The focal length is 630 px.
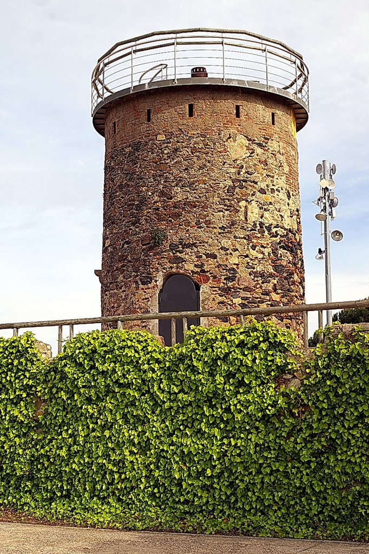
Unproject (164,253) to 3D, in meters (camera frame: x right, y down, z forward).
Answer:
(-0.46, -0.53, 14.21)

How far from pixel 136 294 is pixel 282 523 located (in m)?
7.34

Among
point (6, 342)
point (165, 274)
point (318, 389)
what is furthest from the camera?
point (165, 274)

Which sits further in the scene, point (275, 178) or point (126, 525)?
point (275, 178)

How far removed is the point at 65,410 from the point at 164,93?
8345 millimetres

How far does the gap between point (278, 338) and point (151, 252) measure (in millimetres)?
6380

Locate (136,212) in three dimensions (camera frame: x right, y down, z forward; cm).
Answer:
(-113, -151, 1470)

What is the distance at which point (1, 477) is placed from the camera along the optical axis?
9828mm

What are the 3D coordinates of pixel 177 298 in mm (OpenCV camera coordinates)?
(-197, 638, 18359)

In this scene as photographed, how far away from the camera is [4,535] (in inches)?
329

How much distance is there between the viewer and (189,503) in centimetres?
855

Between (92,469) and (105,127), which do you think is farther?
(105,127)

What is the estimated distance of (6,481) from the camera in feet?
32.1

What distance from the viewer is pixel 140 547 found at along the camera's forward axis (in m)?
7.64

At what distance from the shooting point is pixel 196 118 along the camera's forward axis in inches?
570

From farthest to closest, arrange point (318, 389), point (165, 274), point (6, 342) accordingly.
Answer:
point (165, 274) → point (6, 342) → point (318, 389)

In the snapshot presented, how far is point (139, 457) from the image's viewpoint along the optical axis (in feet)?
29.0

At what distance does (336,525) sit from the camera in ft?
26.2

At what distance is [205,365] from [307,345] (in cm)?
143

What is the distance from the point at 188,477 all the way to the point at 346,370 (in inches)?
101

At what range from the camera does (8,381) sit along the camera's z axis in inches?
393

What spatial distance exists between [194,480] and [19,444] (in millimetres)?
2944

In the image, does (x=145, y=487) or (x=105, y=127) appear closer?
(x=145, y=487)
